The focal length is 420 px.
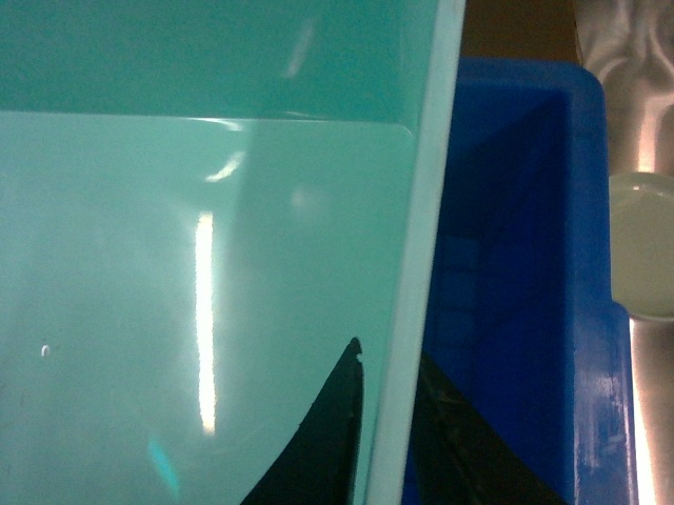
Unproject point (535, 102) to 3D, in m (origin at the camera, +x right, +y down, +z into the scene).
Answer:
(0.085, -0.071, 0.188)

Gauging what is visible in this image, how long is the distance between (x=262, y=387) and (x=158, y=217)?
0.077 m

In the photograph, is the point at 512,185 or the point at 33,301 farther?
the point at 512,185

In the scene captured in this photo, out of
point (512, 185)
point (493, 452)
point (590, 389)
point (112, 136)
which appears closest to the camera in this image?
point (493, 452)

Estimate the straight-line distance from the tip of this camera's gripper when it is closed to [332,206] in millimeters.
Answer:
73

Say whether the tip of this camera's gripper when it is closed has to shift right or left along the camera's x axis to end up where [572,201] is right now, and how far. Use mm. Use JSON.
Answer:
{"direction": "right", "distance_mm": 79}

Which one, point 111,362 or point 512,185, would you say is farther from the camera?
point 512,185

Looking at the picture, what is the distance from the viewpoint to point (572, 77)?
18.1cm

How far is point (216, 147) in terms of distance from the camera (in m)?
0.168

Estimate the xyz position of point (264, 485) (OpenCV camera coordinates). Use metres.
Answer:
(-0.011, 0.033, 0.062)

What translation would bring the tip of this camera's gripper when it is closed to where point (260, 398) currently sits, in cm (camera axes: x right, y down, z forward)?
(-3.8, 2.4, 4.5)

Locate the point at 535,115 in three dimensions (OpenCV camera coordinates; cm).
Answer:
(8.7, -6.7, 19.2)

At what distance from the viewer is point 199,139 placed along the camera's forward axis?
0.557 feet

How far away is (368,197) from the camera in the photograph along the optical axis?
15.7cm

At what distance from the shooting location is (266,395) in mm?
147

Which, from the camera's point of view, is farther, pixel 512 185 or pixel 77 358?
pixel 512 185

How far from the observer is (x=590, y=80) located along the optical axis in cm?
18.1

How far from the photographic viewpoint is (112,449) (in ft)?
0.488

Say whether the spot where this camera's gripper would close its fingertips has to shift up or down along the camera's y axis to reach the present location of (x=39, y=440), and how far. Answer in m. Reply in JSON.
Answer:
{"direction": "down", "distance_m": 0.042}

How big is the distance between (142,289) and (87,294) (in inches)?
0.87

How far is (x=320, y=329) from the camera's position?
0.493 ft

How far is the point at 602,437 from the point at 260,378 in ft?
0.370

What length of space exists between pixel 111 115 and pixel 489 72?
6.41 inches

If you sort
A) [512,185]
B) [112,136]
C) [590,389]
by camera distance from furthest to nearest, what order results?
[512,185] > [112,136] > [590,389]

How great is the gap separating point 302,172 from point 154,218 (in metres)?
0.061

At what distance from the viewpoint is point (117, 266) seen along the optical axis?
6.42 inches

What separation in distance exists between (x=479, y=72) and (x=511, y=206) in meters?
0.080
